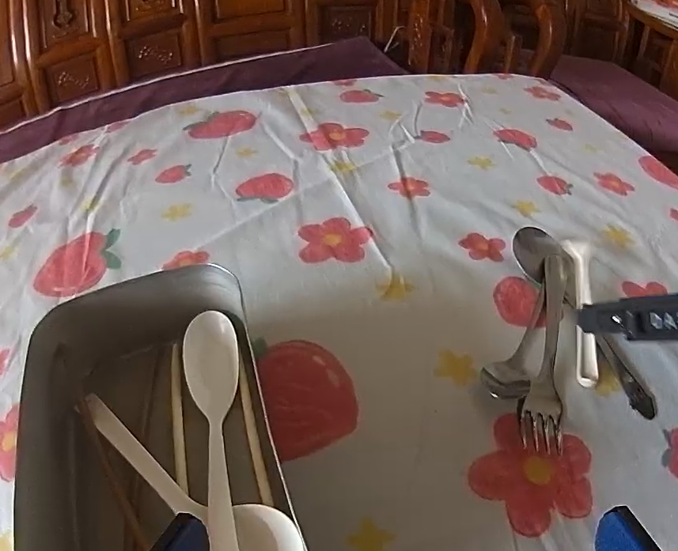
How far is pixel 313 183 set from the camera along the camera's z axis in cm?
41.8

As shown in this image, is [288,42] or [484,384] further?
[288,42]

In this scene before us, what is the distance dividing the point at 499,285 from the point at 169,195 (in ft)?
0.96

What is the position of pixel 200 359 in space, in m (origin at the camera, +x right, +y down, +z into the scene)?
(-0.076, 0.043, 0.257)

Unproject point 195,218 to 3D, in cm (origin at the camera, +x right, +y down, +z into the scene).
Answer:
(-11.8, -5.0, 38.9)

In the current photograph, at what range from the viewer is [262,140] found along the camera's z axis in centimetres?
49.2

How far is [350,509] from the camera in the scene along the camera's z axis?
0.679ft

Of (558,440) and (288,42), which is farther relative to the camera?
(288,42)

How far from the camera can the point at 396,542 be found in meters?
0.19

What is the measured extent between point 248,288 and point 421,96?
391 millimetres

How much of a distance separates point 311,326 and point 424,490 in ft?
0.40

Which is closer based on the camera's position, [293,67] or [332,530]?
[332,530]

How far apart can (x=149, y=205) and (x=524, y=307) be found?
0.32 m

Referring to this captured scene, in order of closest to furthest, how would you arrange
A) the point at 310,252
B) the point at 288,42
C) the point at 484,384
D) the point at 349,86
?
1. the point at 484,384
2. the point at 310,252
3. the point at 349,86
4. the point at 288,42

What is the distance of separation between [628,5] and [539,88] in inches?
40.71

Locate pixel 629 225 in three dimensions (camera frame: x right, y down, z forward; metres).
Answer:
(0.257, -0.057, 0.384)

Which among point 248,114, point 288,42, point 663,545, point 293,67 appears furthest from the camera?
point 288,42

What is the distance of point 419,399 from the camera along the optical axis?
0.25m

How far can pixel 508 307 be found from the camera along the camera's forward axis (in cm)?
30.4

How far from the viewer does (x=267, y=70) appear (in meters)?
1.01

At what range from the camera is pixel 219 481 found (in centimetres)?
20.5

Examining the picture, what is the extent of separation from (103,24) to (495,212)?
1.11 m

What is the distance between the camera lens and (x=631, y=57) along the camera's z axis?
1260 millimetres
